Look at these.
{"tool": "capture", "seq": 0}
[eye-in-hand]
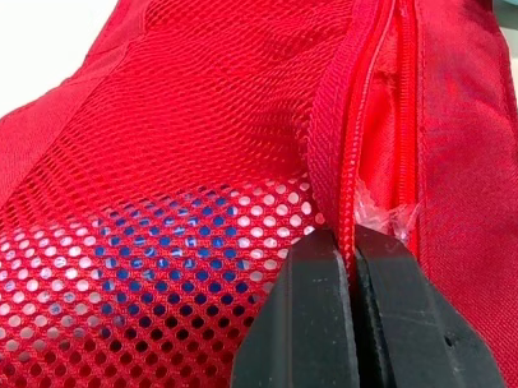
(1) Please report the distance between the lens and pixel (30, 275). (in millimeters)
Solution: 115
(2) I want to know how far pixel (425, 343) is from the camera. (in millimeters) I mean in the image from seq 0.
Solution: 60
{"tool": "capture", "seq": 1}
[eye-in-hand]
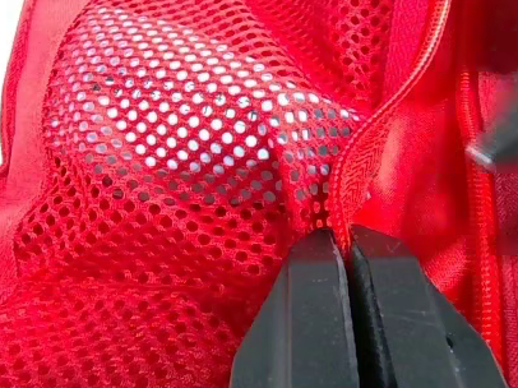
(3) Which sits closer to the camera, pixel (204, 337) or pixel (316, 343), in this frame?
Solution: pixel (316, 343)
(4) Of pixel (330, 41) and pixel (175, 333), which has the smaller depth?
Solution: pixel (175, 333)
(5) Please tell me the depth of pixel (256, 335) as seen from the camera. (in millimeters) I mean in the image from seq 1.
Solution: 65
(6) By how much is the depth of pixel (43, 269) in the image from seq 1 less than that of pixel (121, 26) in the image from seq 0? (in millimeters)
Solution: 101
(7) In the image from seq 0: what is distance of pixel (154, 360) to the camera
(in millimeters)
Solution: 100
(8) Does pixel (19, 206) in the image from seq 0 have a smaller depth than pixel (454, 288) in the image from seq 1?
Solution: no
